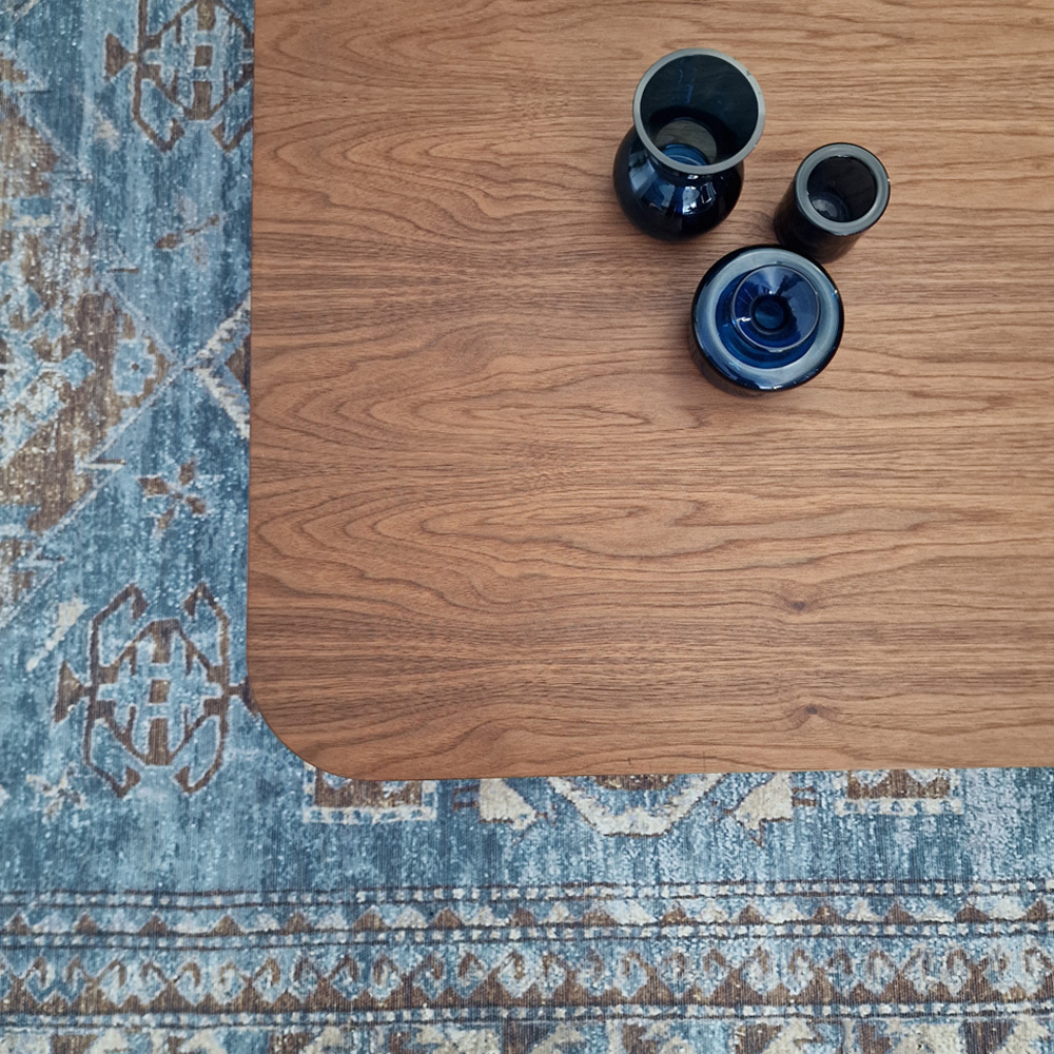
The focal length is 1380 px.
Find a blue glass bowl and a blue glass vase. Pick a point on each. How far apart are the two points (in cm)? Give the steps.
Blue glass bowl: at (764, 320), depth ≈ 121.3 cm
Blue glass vase: at (687, 142), depth ≈ 121.0 cm
Offset across the image ≈ 16.9 cm
Depth offset = 121.3 - 121.0 = 0.3 cm
Total distance = sqrt(offset across the image^2 + depth offset^2) = sqrt(16.9^2 + 0.3^2) = 16.9 cm
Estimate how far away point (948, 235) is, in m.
1.27
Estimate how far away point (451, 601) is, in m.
1.24
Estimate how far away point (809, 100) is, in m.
1.27
